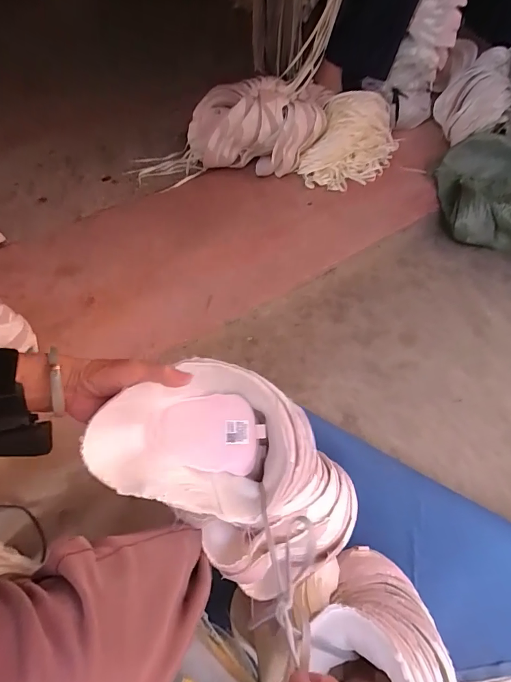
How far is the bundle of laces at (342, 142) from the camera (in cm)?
113.0
